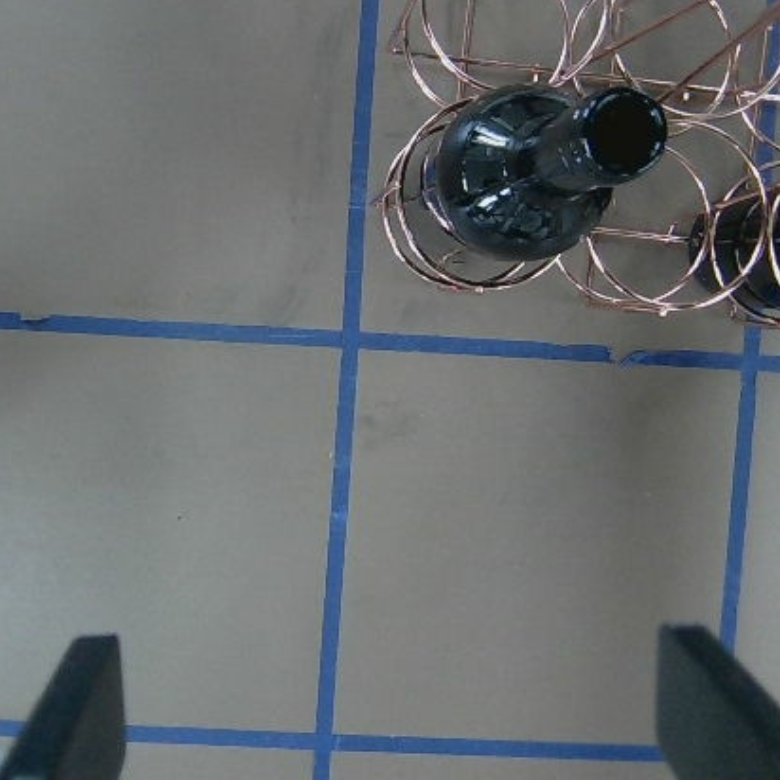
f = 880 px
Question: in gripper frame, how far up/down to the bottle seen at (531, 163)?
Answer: up 3.8 inches

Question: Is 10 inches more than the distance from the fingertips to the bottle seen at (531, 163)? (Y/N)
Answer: Y

